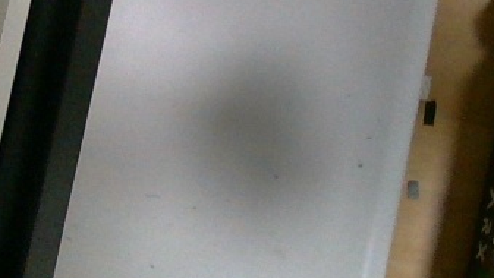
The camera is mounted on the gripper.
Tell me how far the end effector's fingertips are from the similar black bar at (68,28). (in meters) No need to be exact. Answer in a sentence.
Measured from the fingertips, the similar black bar at (68,28) is 0.05 meters away.
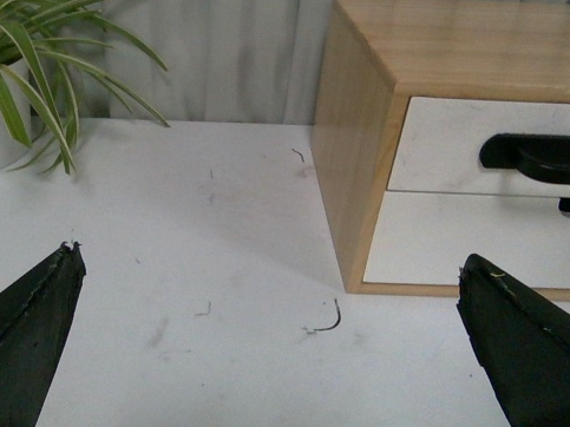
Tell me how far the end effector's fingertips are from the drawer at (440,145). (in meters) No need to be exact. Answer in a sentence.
Measured from the fingertips, the drawer at (440,145) is 0.29 meters away.
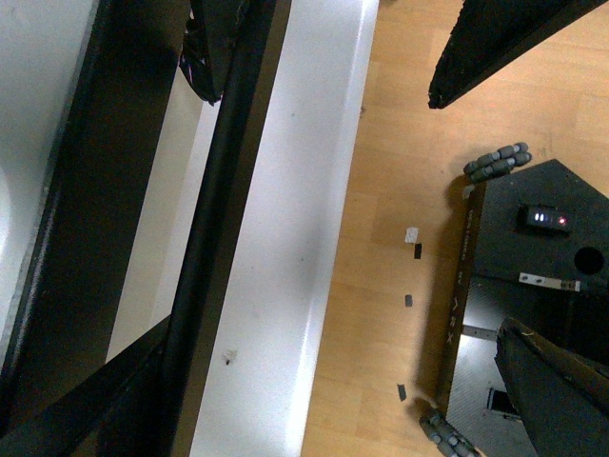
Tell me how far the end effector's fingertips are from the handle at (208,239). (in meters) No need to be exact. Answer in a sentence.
Measured from the fingertips, the handle at (208,239) is 0.04 meters away.
